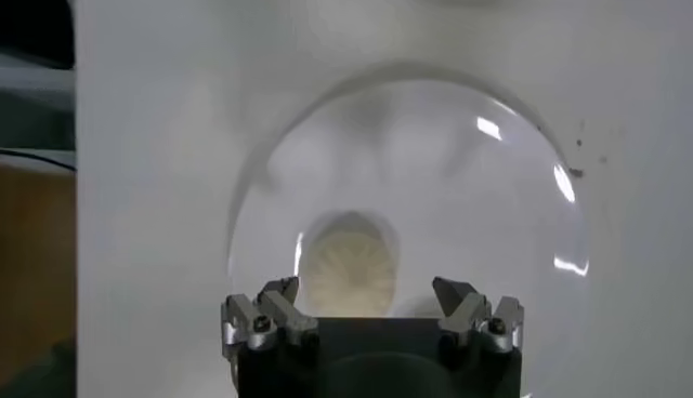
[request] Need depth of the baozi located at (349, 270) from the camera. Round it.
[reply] 12 inches
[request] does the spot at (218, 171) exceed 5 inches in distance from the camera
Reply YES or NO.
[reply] YES
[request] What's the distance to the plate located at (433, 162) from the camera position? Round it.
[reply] 12 inches
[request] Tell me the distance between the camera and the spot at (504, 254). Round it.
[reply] 13 inches
